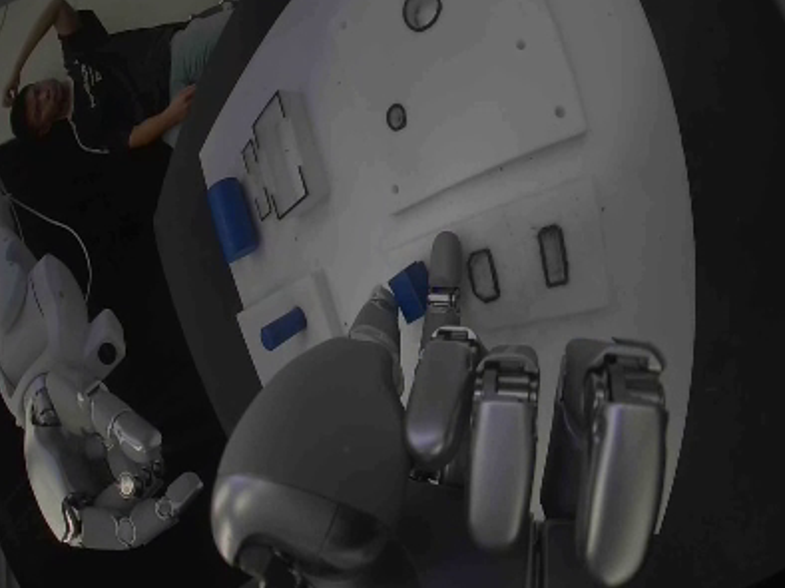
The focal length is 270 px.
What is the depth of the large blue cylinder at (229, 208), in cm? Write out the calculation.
Real size ≈ 6.0 cm
Endpoints: (221, 181), (243, 256)
Apparent size = sqrt((243 - 221)^2 + (256 - 181)^2) = 78 px
Distance from the camera = focal length * real size / apparent size = 270 * 6.0 / 78 = 20.8 cm
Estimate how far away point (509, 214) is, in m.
0.117
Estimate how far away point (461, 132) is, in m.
0.114
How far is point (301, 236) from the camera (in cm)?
20.4
